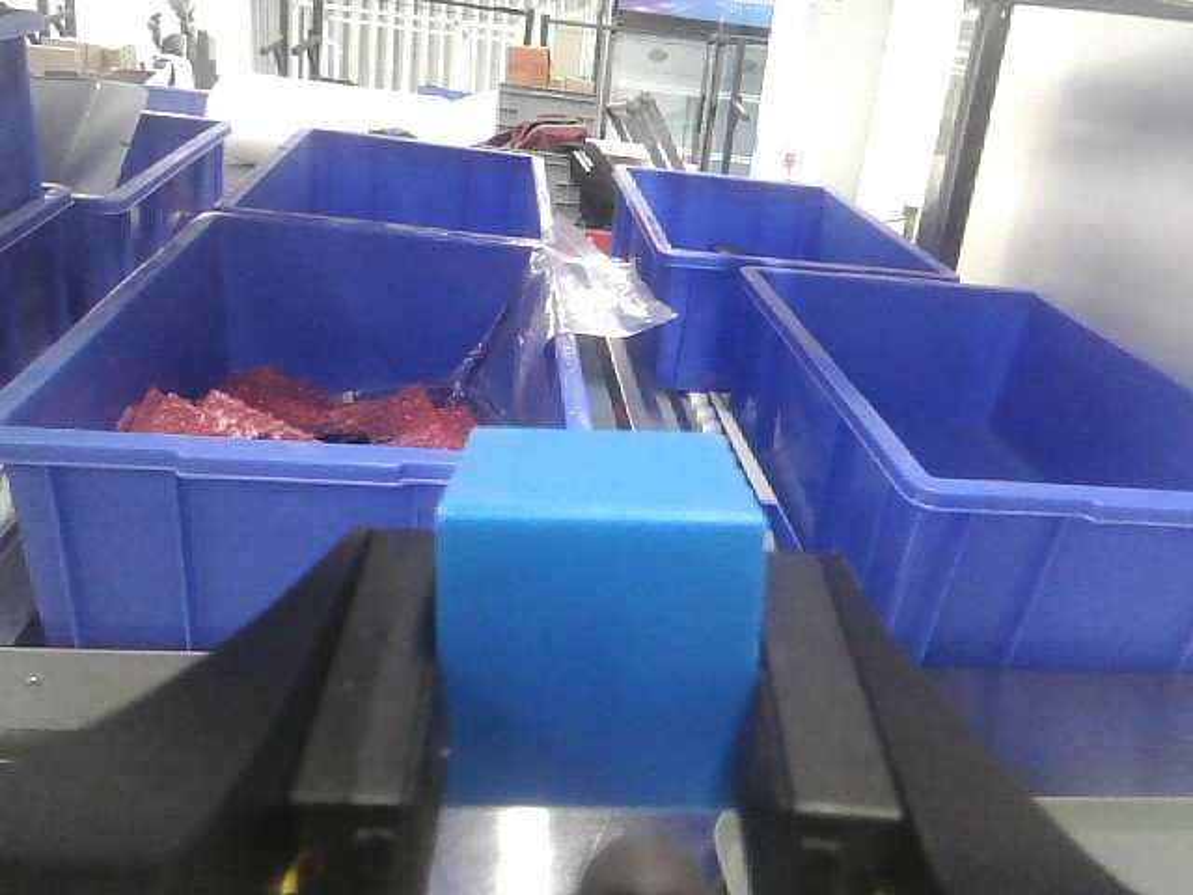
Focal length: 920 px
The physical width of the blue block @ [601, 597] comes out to 3 centimetres.
